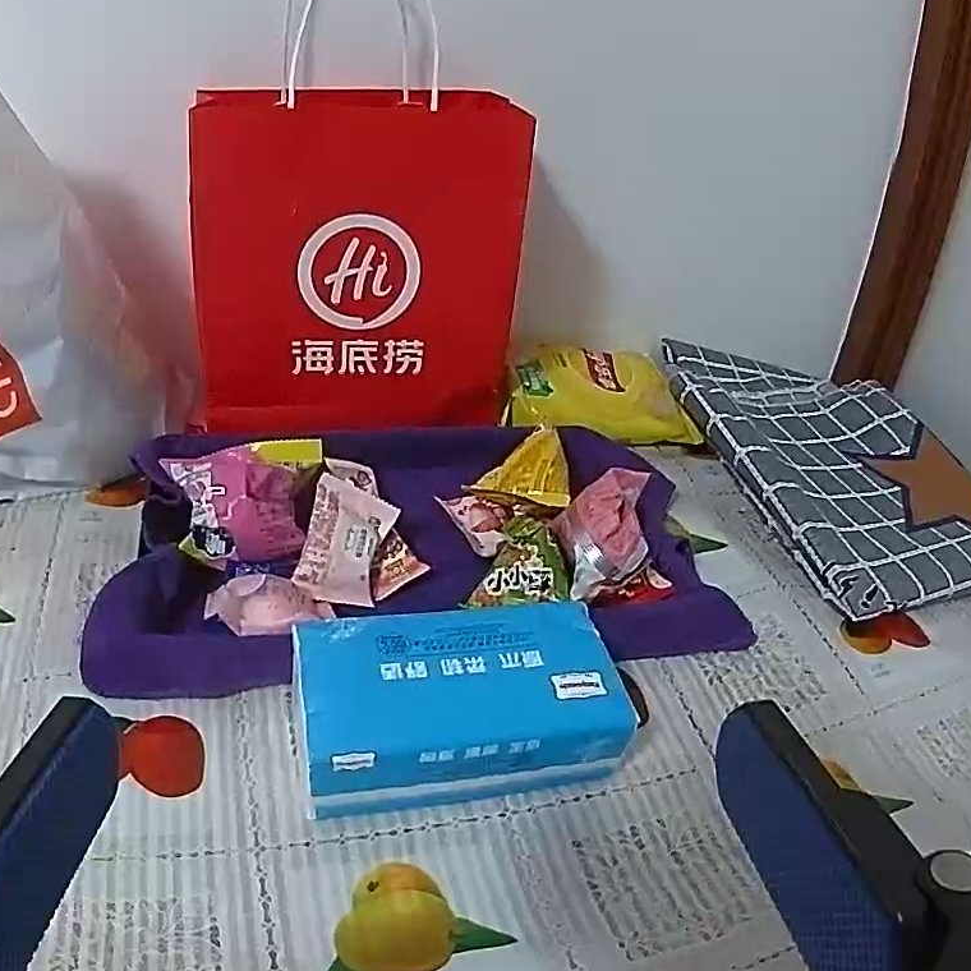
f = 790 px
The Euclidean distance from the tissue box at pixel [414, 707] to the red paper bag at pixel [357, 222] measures 320 mm.
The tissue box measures 93 mm across.
